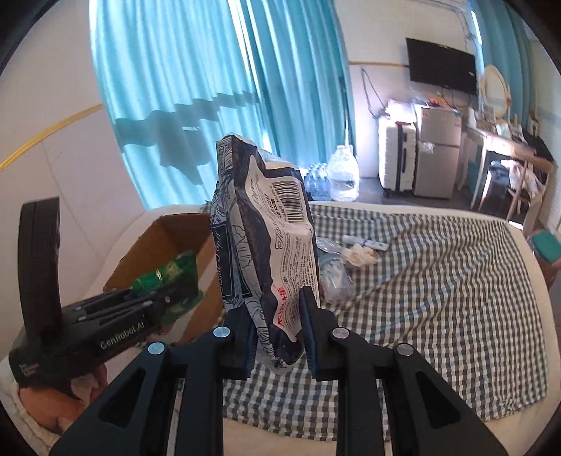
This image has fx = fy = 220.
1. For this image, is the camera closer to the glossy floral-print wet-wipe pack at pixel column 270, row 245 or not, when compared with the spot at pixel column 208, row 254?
Yes
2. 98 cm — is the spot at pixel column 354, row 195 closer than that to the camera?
No
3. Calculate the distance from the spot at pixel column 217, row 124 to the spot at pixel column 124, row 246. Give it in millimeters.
Straight line: 1033 mm.
